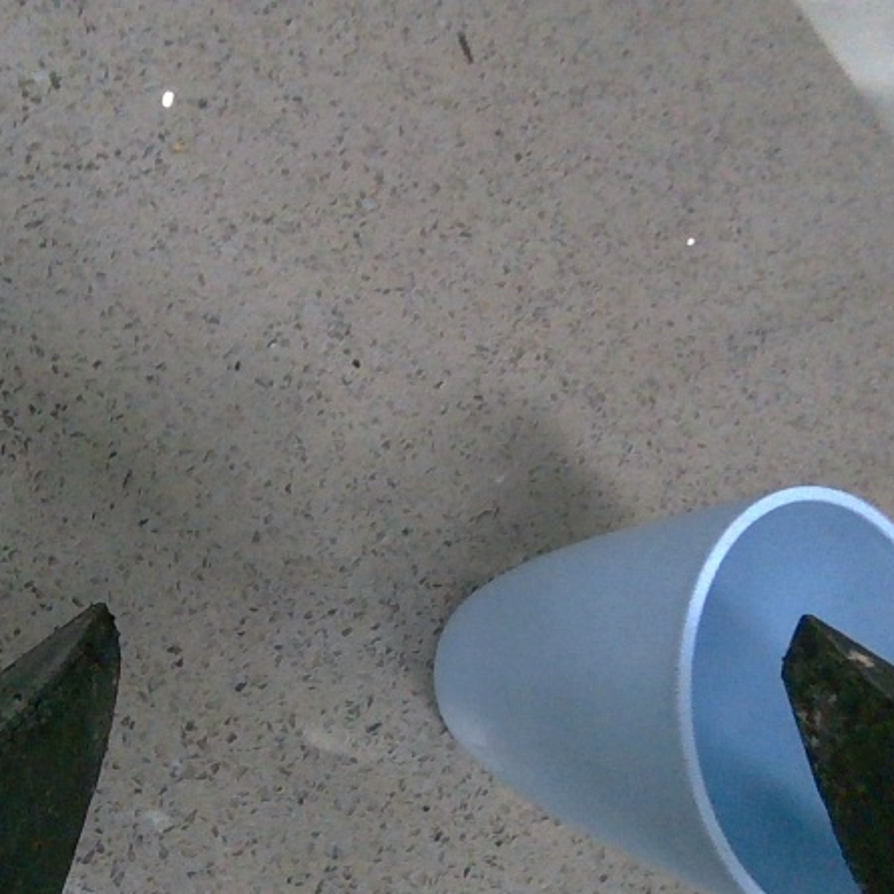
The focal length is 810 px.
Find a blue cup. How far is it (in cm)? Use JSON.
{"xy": [609, 674], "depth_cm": 14.1}
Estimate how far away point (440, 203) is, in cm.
25.0
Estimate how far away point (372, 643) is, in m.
0.216
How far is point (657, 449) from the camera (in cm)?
27.3
